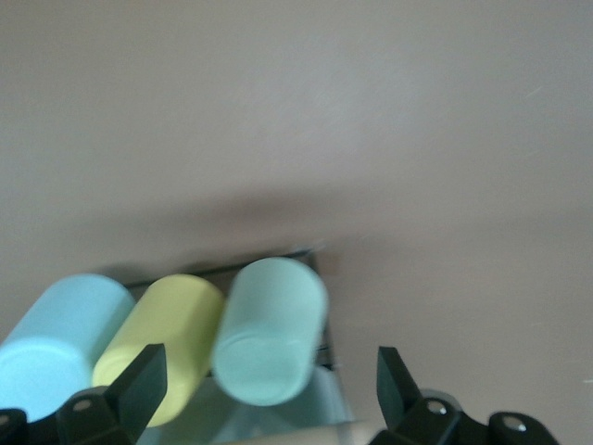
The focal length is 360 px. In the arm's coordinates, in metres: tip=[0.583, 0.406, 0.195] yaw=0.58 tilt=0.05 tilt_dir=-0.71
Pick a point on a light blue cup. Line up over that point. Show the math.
Light blue cup: at (50, 354)
Spot straight below the gripper: (279, 306)
Error right in the image ≈ -0.130 m
Error up in the image ≈ -0.019 m
Image right, in the arm's axes = (cos(yaw), sin(yaw)) = (cos(0.58), sin(0.58)) = (0.836, 0.548)
Image up, in the arm's axes = (-sin(yaw), cos(yaw)) = (-0.548, 0.836)
Move = error right · image right + error up · image up = -0.130 · (0.836, 0.548) + (-0.019) · (-0.548, 0.836) = (-0.098, -0.087) m
New position = tip + move = (0.583, 0.406) + (-0.098, -0.087) = (0.485, 0.319) m
Length of the move = √((-0.098)² + (-0.087)²) = 0.131 m
Lined up before the move (within 0.02 m)? 0.131 ≥ 0.02, so no
